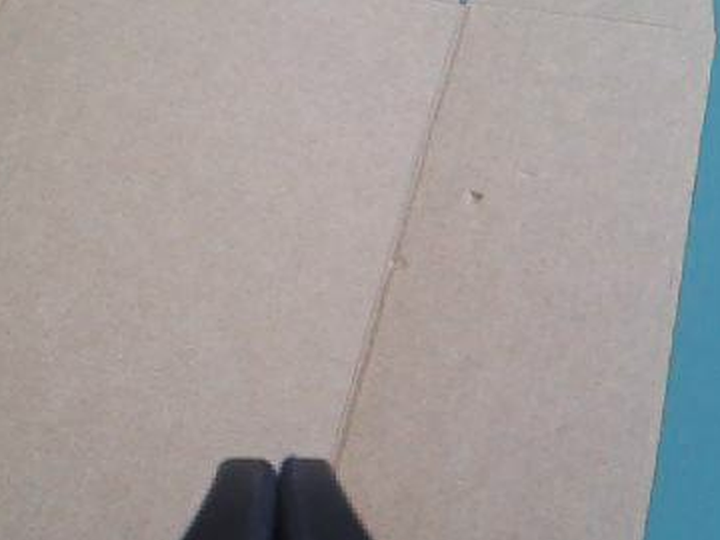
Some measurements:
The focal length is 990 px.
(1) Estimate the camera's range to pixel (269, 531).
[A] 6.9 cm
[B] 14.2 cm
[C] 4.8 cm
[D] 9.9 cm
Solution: [D] 9.9 cm
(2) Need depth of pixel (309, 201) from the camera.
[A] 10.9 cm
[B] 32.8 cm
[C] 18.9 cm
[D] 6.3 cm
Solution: [B] 32.8 cm
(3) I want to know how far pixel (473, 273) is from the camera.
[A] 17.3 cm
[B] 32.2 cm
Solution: [B] 32.2 cm
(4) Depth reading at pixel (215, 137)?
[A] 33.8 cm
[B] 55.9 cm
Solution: [A] 33.8 cm
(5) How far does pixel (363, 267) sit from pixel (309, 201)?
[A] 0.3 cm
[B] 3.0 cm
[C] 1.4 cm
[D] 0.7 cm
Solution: [B] 3.0 cm
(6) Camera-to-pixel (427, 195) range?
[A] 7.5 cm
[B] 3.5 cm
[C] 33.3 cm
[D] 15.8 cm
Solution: [C] 33.3 cm
